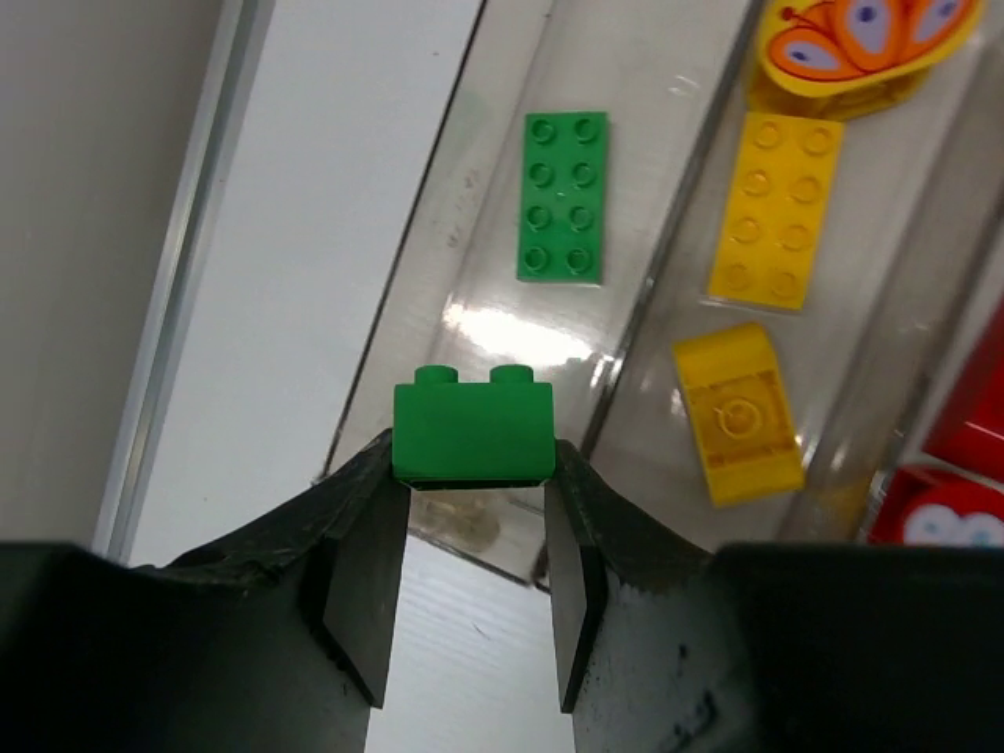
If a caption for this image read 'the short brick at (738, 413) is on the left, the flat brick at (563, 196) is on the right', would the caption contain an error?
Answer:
Yes
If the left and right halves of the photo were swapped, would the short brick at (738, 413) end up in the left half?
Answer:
Yes
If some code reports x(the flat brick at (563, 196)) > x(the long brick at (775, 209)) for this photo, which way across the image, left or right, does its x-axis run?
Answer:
Left
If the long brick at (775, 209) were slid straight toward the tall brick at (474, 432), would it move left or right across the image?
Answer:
Left
